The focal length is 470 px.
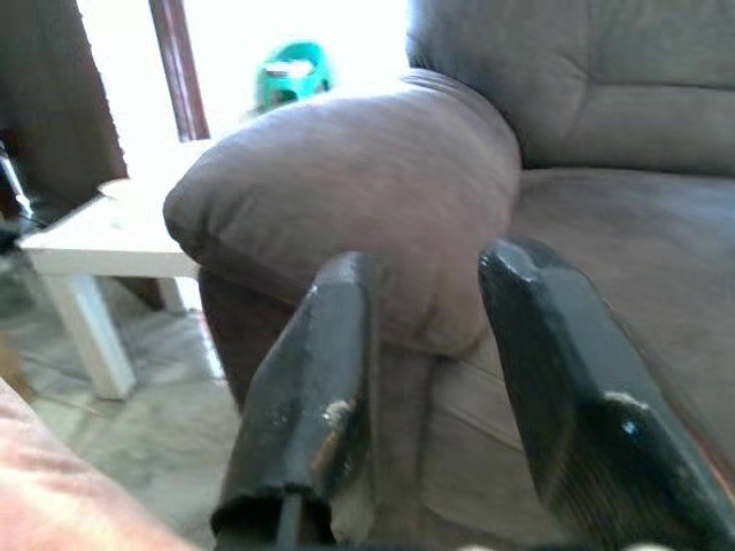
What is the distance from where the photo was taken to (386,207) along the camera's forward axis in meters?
0.321

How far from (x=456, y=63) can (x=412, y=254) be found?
54.3 cm

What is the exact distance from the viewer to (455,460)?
38.6 centimetres

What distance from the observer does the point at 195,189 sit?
0.336 metres

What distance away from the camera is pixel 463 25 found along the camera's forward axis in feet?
2.371

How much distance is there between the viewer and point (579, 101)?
699 millimetres

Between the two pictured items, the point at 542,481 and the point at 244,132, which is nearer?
the point at 542,481

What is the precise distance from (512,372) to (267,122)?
0.357 m

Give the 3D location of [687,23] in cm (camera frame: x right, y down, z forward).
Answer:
(44.9, -34.3, 65.5)

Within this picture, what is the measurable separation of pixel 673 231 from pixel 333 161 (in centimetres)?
36.6

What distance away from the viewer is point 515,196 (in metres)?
0.598

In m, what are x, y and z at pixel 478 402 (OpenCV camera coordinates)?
(0.087, 0.108, 0.367)

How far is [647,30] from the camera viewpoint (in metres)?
0.666

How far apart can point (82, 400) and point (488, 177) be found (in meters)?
0.876

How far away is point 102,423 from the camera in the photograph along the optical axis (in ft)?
2.785

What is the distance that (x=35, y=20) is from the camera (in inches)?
35.76

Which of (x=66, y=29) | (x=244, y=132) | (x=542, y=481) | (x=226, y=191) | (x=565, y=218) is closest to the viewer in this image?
(x=542, y=481)

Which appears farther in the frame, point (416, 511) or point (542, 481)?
point (416, 511)

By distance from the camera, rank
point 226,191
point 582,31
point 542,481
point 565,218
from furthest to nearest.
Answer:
point 582,31, point 565,218, point 226,191, point 542,481

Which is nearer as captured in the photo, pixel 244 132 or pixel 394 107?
pixel 244 132

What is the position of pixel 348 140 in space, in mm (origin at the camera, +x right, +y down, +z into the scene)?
(-16, -99, 364)

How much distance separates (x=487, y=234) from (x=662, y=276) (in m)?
0.170

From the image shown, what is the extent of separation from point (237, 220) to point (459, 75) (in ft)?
1.814
